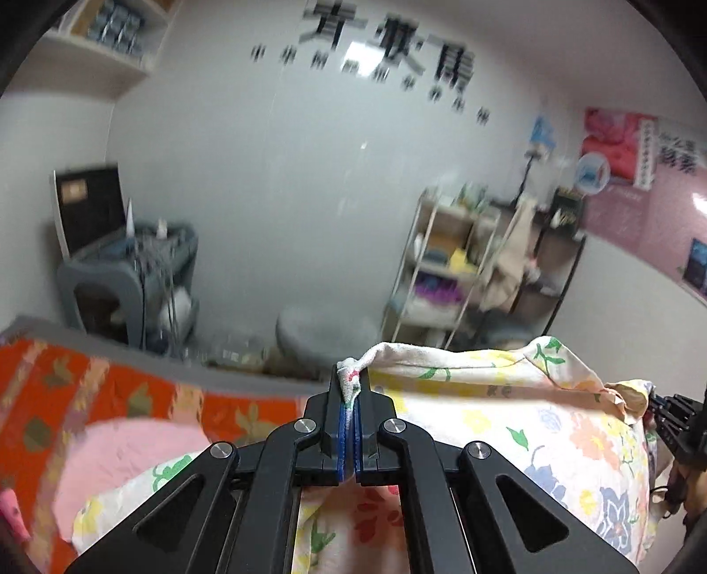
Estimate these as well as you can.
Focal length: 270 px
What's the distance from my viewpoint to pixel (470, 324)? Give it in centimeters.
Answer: 124.7 centimeters
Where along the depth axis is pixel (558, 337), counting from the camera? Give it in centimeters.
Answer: 116.4 centimeters
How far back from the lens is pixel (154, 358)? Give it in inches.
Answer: 18.2 inches
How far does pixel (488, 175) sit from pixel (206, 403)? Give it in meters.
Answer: 1.382 meters
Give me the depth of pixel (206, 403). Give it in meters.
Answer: 0.409 meters
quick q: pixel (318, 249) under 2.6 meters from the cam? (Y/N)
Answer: Y
